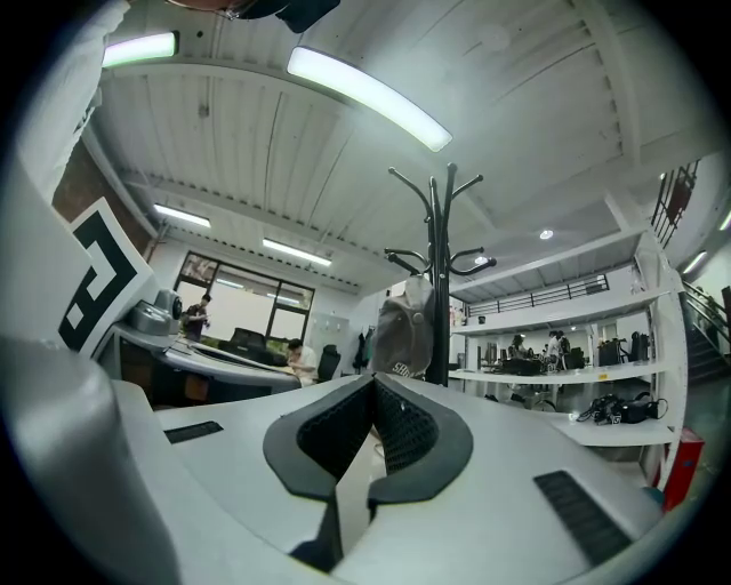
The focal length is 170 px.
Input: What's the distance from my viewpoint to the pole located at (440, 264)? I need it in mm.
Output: 390 millimeters from the camera.
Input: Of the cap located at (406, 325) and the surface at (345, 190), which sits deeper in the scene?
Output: The surface at (345, 190).
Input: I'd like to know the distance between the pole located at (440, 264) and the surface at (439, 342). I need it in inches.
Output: I'd say 7.0 inches.
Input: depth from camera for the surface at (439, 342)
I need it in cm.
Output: 34.6 centimeters.
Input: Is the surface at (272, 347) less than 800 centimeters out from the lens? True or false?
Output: true
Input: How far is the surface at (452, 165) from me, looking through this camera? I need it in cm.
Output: I'd say 27.0 centimeters.
